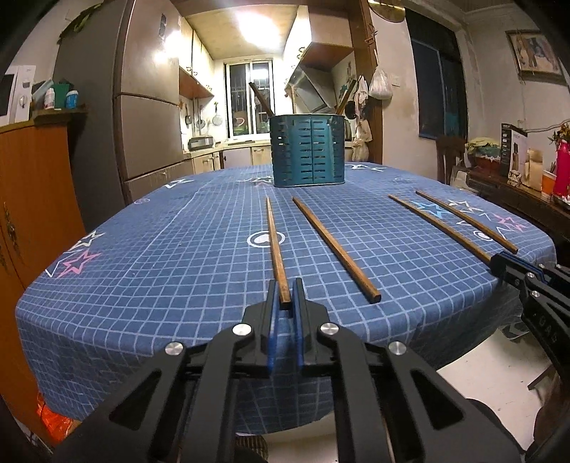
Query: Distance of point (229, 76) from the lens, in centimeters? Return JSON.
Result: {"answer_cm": 280.1}
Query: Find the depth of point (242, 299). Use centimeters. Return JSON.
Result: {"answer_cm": 13.1}
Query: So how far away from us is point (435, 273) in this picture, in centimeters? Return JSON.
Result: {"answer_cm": 13.5}
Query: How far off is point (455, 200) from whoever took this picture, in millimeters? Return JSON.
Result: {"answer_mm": 312}
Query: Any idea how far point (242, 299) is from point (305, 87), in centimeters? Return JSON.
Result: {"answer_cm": 268.1}
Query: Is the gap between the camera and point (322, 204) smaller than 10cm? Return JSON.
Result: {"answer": false}
